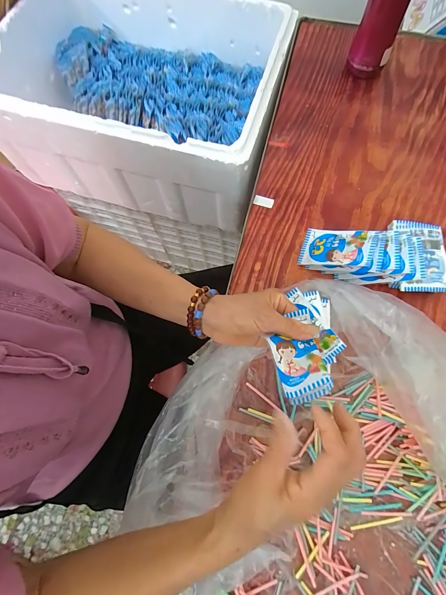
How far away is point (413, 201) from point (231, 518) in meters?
0.512

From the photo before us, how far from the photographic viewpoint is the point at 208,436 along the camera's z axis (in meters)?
0.346

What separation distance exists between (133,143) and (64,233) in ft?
0.880

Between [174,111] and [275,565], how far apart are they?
2.767ft

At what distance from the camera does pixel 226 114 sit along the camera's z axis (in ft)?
2.148

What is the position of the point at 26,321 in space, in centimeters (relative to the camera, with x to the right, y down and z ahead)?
(-16.2, 2.1, 24.1)

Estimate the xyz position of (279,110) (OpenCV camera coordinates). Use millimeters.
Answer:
(104, -335, 527)

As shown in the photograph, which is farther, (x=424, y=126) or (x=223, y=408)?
(x=424, y=126)

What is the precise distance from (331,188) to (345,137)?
11.2 centimetres

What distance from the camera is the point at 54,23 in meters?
0.715

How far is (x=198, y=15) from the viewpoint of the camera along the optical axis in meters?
0.664

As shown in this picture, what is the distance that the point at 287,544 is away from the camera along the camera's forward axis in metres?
0.300

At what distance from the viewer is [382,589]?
0.300m

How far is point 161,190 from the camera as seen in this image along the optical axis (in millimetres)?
607

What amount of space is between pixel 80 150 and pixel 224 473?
61.6 cm

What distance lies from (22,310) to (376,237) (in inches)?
16.73

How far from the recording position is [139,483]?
31.9cm

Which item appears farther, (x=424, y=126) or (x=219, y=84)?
(x=219, y=84)

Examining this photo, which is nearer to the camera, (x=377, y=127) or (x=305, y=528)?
(x=305, y=528)

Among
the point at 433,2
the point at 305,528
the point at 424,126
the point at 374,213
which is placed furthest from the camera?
the point at 433,2

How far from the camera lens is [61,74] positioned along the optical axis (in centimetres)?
73.1

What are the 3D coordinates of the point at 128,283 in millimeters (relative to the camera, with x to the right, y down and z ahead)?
(-113, -15, 350)

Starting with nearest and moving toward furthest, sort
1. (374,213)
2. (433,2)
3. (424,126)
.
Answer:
(374,213) < (424,126) < (433,2)
